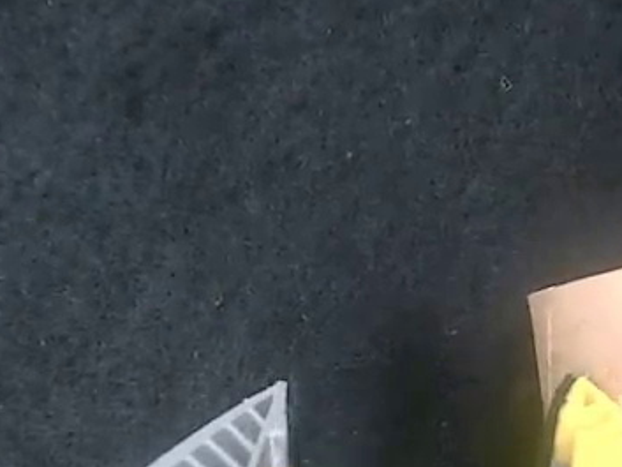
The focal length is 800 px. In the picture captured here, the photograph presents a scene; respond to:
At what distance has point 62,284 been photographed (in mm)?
152

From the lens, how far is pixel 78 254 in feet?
0.498

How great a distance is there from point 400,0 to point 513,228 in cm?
4.8

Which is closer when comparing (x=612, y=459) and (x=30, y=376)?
(x=612, y=459)

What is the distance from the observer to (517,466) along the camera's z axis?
0.157m

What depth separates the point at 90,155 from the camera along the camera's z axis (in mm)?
150

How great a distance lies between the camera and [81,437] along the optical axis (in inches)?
6.07

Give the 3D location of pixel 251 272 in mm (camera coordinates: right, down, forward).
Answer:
(-11, 7, 153)

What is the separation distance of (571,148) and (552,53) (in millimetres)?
18

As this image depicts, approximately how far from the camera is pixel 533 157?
153mm

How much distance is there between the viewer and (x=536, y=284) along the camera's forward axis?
155mm

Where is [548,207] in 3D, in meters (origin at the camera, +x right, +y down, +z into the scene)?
(0.046, -0.005, 0.154)

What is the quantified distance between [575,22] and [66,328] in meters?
0.112

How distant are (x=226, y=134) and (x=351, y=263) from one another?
3.3 cm

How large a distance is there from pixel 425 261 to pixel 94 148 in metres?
0.064

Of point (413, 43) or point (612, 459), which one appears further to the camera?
point (413, 43)

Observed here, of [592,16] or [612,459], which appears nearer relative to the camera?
[612,459]

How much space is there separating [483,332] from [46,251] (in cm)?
8.4

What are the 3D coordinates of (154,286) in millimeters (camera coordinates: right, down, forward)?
(-29, 10, 152)

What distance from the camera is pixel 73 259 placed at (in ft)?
0.498

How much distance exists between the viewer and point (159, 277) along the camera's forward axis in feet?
0.500
